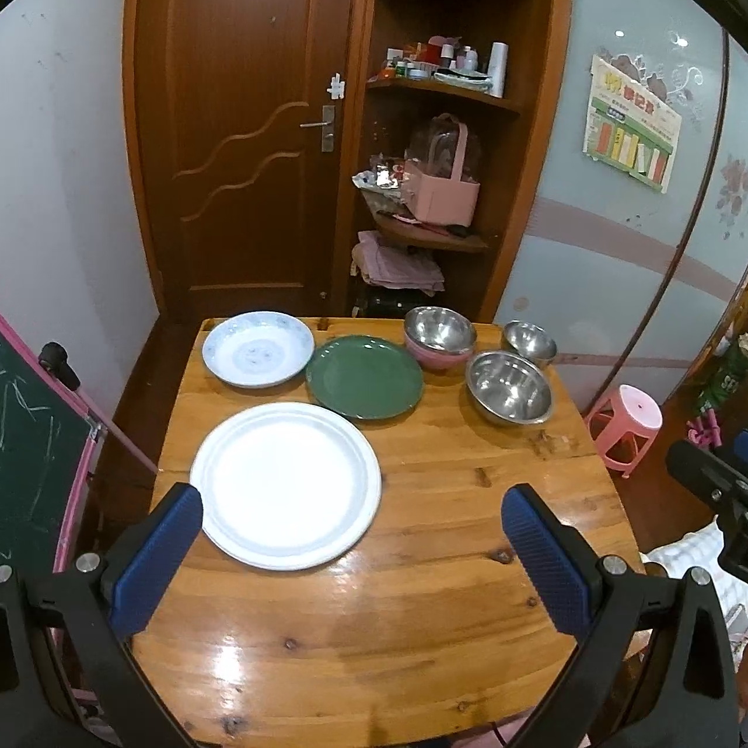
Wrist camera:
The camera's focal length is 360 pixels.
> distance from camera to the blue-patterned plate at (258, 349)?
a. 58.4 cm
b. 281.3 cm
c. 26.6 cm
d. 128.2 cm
a
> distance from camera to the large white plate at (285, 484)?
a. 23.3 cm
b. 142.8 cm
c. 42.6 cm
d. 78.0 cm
c
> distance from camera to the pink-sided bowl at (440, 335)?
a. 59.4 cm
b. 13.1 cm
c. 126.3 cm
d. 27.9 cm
a
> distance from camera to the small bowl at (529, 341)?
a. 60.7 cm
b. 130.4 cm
a
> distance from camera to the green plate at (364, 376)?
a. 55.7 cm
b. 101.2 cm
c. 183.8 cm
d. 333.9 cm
a
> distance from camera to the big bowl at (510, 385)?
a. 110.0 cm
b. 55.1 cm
b
